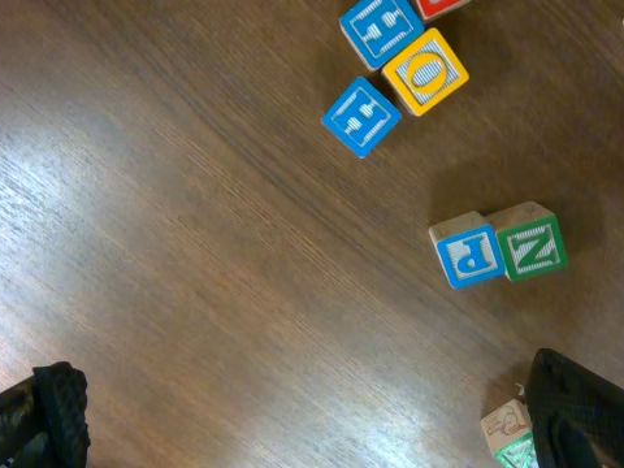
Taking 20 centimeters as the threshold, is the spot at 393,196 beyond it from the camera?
Yes

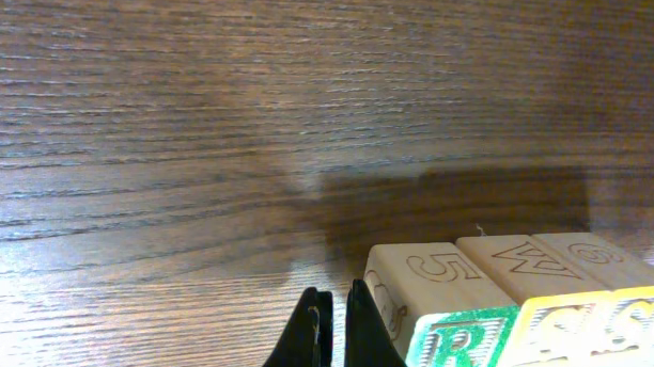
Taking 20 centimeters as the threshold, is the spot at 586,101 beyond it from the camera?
No

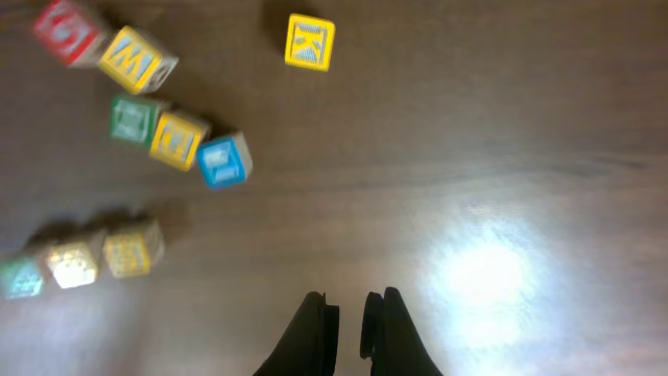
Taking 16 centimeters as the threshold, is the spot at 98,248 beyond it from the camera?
Yes

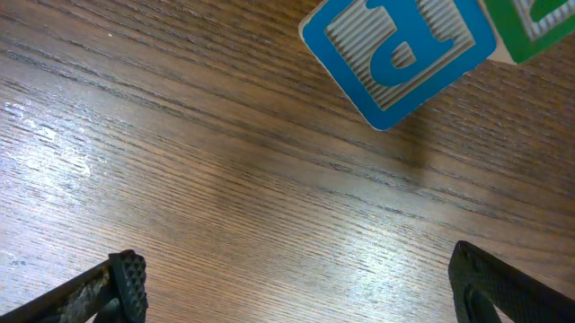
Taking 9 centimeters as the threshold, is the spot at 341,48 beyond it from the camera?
No

